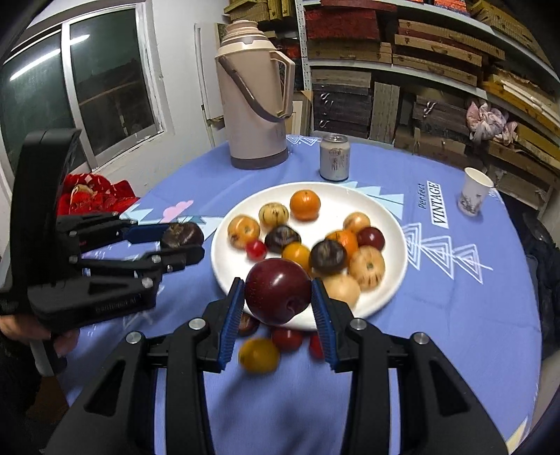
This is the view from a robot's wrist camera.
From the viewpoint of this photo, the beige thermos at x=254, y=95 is 0.40 m away.
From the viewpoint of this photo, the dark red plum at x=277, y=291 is 0.11 m away.
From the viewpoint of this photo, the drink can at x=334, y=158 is 0.40 m away.
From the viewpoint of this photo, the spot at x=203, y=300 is 0.25 m away.
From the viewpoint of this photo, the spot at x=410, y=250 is 0.28 m away.
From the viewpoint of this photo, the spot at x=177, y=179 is 0.52 m away.
